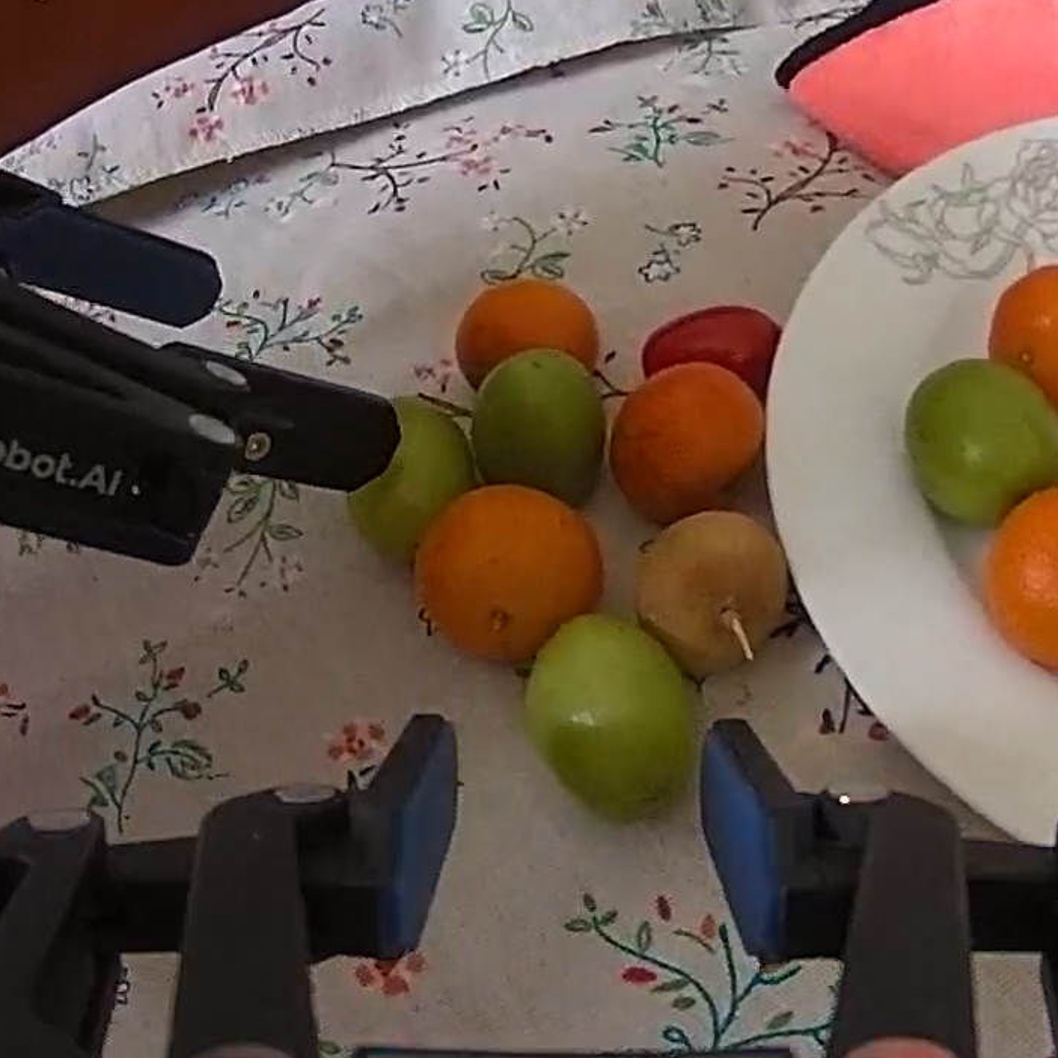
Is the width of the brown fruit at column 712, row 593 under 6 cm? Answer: Yes
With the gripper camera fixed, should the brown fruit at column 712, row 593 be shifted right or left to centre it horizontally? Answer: Left
